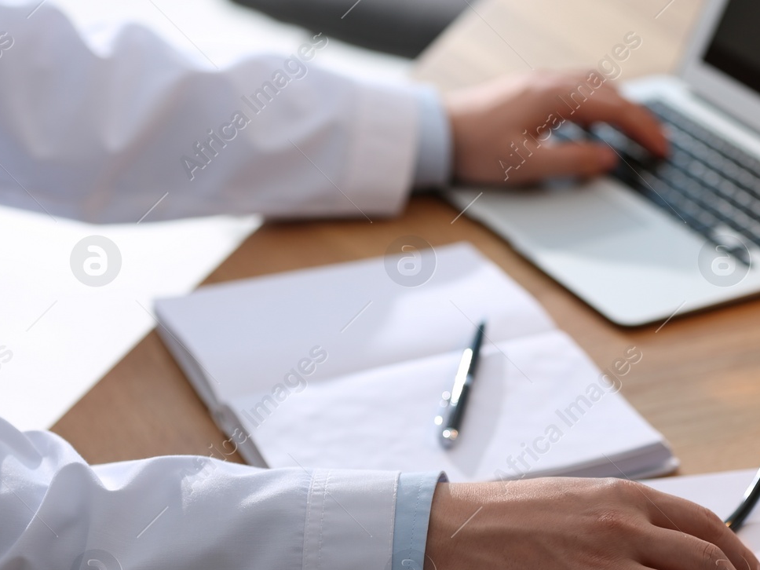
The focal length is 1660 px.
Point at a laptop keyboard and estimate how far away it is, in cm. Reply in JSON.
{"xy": [711, 186], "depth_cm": 114.3}
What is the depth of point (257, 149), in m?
1.110
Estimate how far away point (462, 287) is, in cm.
102.8
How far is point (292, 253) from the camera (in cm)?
108.4
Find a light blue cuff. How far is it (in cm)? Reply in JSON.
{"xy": [411, 555], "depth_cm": 77.0}
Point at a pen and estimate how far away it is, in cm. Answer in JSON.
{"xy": [460, 391], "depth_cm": 91.0}
